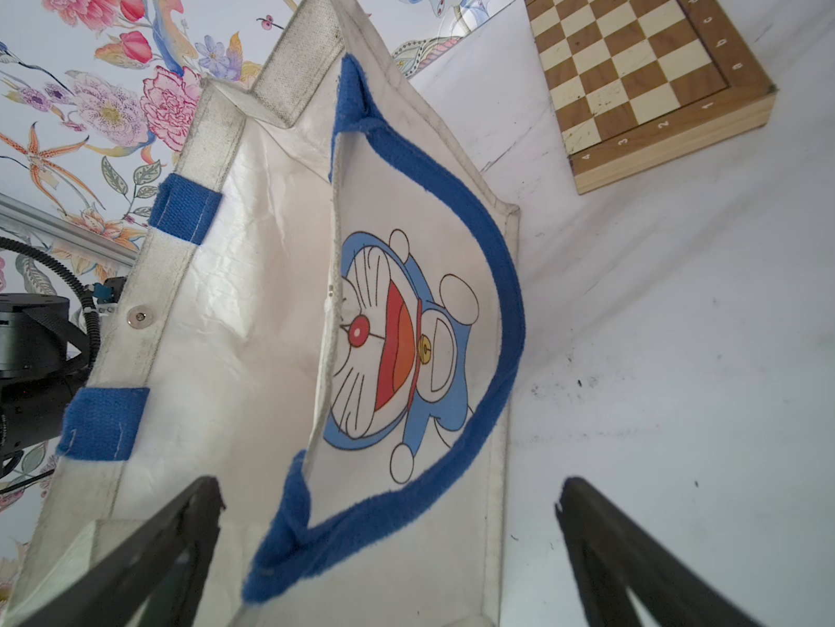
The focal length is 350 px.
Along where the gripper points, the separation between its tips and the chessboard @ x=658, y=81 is 25 centimetres.
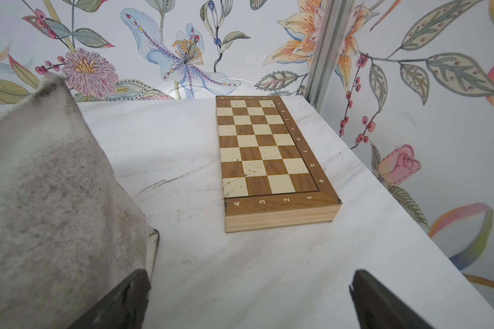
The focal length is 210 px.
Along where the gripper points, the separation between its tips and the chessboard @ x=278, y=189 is 13 centimetres.
